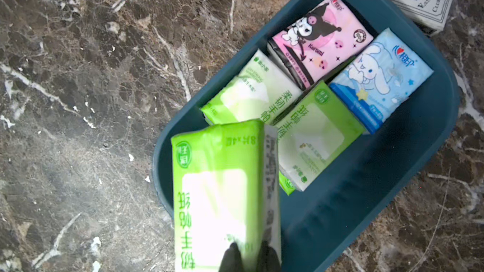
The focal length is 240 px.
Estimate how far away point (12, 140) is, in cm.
26.6
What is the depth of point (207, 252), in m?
0.10
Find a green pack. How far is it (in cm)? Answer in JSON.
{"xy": [224, 157], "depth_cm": 9.9}
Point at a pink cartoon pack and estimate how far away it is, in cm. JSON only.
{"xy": [327, 36], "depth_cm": 20.6}
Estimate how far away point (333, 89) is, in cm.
20.7
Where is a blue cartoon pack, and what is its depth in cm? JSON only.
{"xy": [387, 72], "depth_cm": 20.6}
